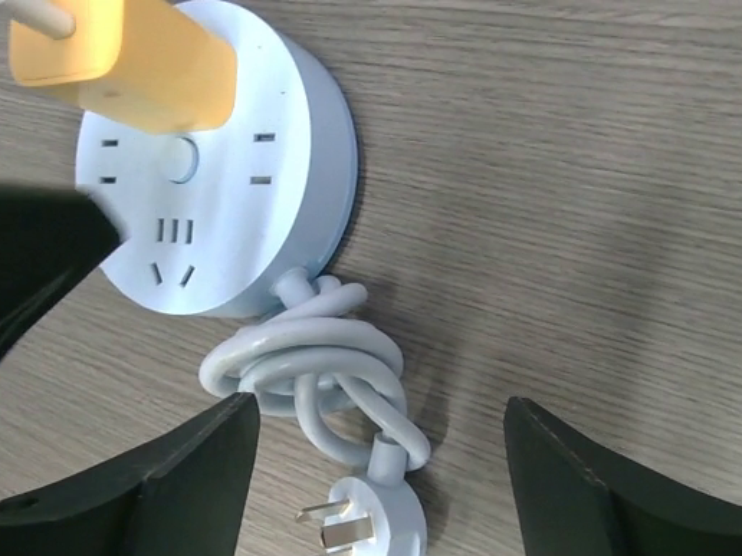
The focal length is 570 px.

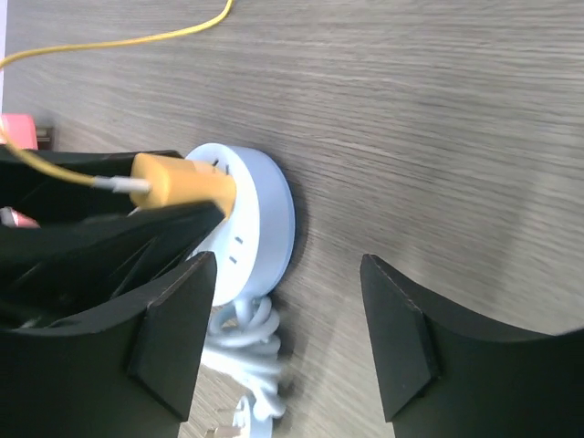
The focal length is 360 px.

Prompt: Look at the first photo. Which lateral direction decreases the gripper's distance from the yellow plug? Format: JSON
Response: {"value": "left"}

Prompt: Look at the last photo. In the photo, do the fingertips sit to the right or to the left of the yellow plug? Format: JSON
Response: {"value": "right"}

